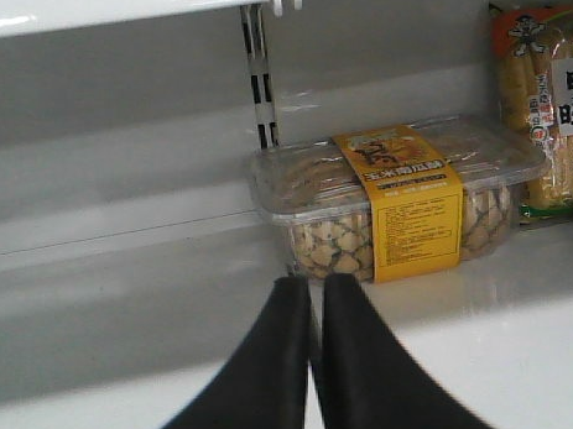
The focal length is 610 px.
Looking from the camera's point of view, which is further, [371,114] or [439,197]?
[371,114]

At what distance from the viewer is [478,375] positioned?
406 mm

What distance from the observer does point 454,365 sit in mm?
417

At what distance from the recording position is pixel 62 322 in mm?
538

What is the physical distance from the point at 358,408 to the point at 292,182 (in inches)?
17.51

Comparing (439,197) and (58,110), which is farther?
(58,110)

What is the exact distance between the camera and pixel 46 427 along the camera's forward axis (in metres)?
0.429

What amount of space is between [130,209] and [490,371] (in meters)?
0.377

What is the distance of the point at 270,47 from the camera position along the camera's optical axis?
1.839ft

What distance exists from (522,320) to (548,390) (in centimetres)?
6.9

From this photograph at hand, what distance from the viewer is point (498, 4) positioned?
1.843ft

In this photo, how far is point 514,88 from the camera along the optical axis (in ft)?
1.816

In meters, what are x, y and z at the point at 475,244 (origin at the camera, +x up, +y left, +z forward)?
(-0.025, -0.157, 0.503)

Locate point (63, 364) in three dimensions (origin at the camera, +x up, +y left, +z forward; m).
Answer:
(-0.114, 0.170, 0.487)

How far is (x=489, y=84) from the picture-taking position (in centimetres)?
59.6

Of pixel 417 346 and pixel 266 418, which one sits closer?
pixel 266 418

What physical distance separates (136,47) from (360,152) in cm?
22.4

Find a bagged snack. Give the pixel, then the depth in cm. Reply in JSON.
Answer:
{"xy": [564, 101], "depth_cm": 54.3}
